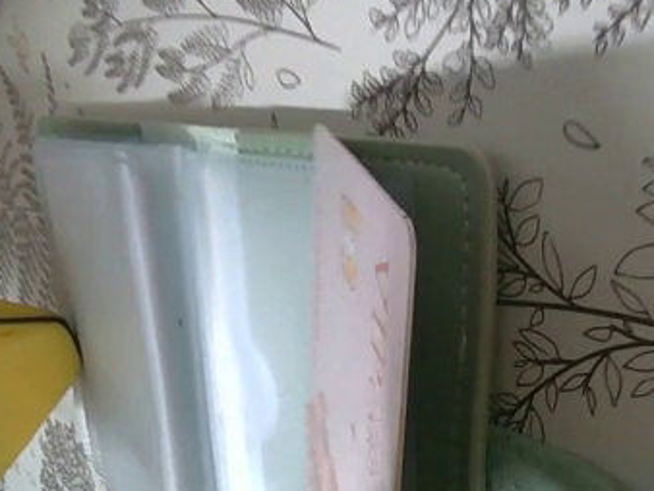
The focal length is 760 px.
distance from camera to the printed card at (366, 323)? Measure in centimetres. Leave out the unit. 10.2
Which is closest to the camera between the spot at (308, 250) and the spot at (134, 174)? spot at (308, 250)
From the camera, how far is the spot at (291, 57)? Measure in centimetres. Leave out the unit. 13.6
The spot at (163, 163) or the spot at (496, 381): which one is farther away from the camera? spot at (163, 163)
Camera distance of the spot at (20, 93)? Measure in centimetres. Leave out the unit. 24.4
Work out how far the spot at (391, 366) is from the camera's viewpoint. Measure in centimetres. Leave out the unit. 9.2
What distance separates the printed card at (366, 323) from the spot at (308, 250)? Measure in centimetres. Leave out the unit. 3.6
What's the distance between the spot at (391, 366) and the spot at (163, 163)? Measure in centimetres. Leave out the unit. 8.8
